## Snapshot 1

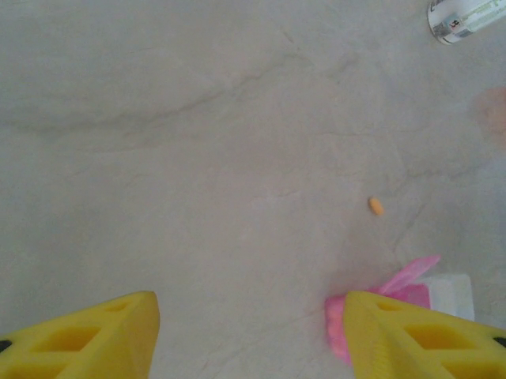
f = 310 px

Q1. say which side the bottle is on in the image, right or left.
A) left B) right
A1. B

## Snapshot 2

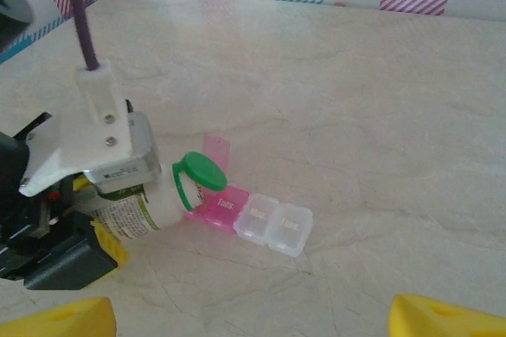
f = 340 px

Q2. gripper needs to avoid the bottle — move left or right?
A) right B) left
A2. A

